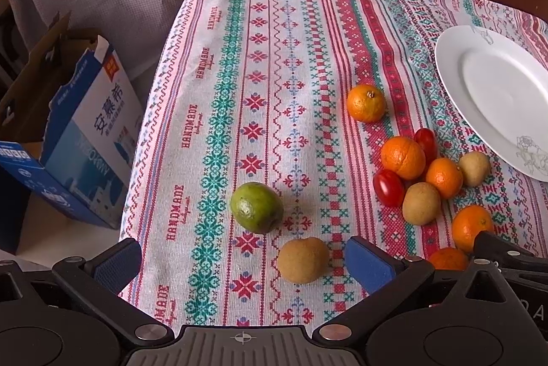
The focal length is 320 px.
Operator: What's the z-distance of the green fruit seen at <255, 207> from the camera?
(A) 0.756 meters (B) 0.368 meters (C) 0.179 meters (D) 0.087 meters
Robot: (C) 0.179 meters
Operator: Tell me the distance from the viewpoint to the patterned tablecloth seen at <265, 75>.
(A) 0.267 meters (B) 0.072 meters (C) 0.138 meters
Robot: (A) 0.267 meters
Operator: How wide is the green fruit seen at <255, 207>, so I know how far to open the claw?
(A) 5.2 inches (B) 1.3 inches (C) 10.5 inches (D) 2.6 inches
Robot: (B) 1.3 inches
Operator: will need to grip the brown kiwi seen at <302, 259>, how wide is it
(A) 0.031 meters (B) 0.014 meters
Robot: (A) 0.031 meters
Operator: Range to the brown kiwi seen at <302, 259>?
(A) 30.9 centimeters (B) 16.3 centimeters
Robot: (B) 16.3 centimeters
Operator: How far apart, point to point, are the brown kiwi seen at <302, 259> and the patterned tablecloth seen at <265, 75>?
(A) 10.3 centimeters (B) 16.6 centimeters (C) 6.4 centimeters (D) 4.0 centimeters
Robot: (B) 16.6 centimeters
